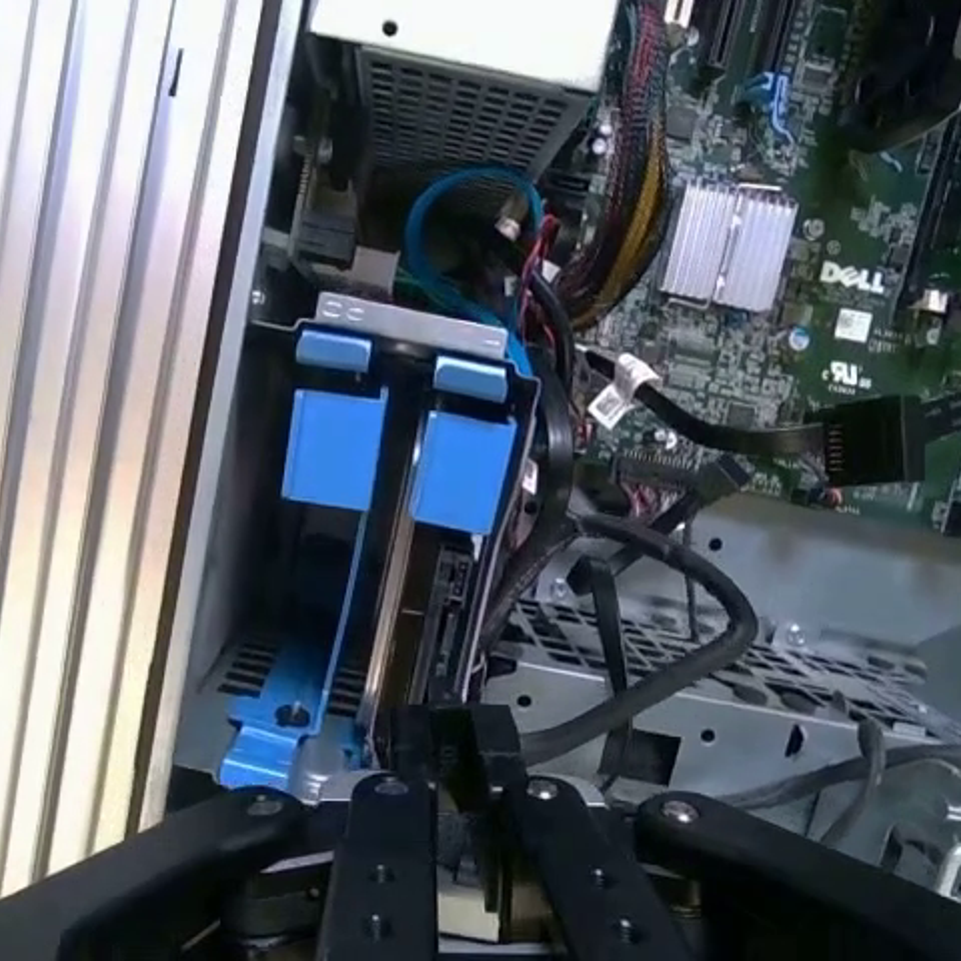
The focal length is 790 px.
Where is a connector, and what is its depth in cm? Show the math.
Location: (875, 439)
Edge pixels: (866, 402), (872, 484)
Apparent size = √((872 - 866)² + (484 - 402)²) = 82 px
Physical size ≈ 1.3 cm
Distance = focal length · physical size / apparent size = 790 · 1.3 / 82 = 12.5 cm
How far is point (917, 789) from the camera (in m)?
0.210
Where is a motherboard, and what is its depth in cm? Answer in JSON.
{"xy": [889, 299], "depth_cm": 31.0}
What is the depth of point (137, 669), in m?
0.353
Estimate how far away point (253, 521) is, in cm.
25.6
